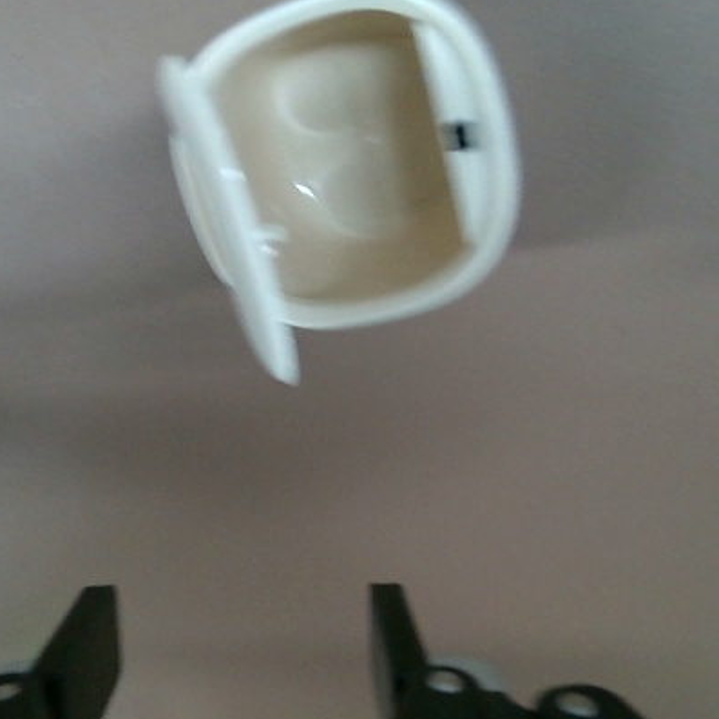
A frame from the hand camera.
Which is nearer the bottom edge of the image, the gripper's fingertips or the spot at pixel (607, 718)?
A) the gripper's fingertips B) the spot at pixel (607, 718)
B) the spot at pixel (607, 718)
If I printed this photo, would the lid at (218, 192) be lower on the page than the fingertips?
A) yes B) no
B) no
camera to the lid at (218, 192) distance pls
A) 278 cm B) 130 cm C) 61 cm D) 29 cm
D) 29 cm
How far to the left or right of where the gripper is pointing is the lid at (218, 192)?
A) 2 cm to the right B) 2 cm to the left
B) 2 cm to the left
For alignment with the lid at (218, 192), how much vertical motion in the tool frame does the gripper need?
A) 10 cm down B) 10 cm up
B) 10 cm up
